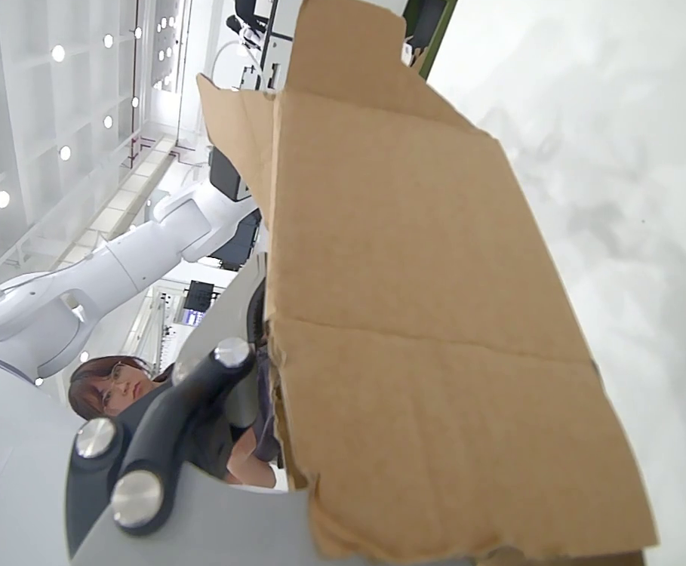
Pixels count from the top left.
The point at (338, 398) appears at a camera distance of 0.064m.
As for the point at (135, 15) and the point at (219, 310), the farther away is the point at (135, 15).
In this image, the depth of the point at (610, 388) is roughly 0.264m.
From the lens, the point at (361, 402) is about 0.064m away.
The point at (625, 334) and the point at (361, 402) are 0.271m apart.
